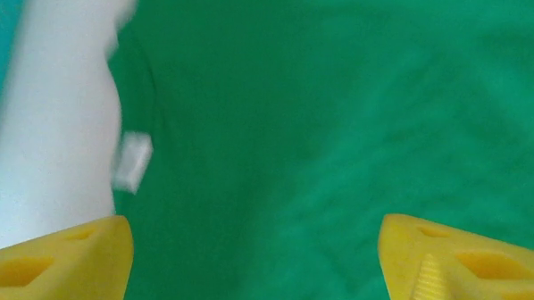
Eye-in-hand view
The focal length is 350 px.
Query: What's the horizontal offset of the small pale neck label from the tool tip in this view? Don't use digits.
Result: left by eight centimetres
Query: How far is the small pale neck label from me, looking through this camera? Don't use digits.
Result: twenty-two centimetres
